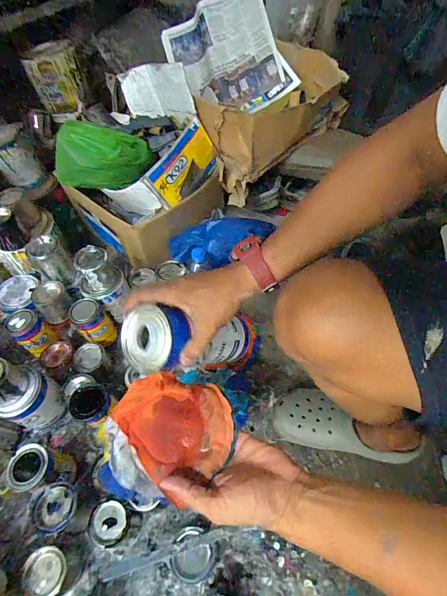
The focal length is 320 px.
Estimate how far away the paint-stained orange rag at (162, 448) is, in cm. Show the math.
Edge pixels: (170, 372), (170, 500)
Actual span ≈ 15.2 cm
Span in pixels = 500 - 372 = 128 px
Depth = focal length × actual span / span in pixels = 320 × 15.2 / 128 = 38.0 cm
